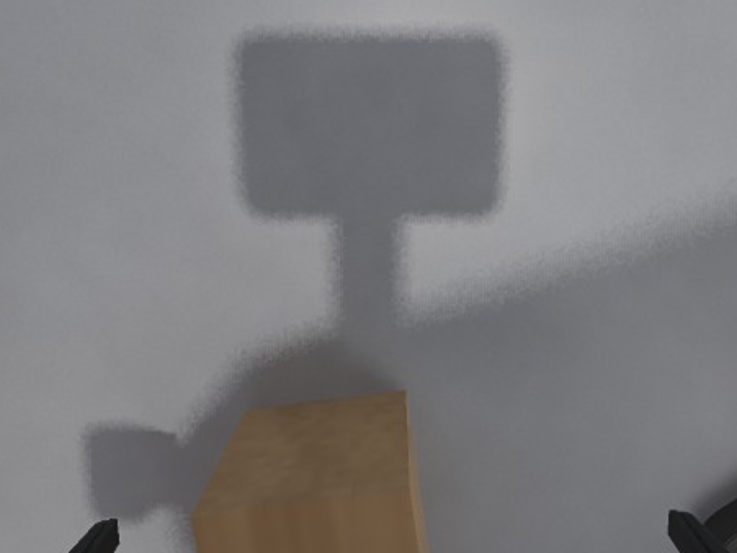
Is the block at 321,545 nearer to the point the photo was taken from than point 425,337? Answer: Yes.
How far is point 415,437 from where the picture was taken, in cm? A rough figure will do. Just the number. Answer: 15
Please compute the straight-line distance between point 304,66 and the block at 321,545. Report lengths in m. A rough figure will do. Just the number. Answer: 0.09
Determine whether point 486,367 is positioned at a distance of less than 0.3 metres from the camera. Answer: Yes.
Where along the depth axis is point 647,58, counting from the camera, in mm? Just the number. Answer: 126
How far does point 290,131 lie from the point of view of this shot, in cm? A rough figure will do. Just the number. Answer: 13
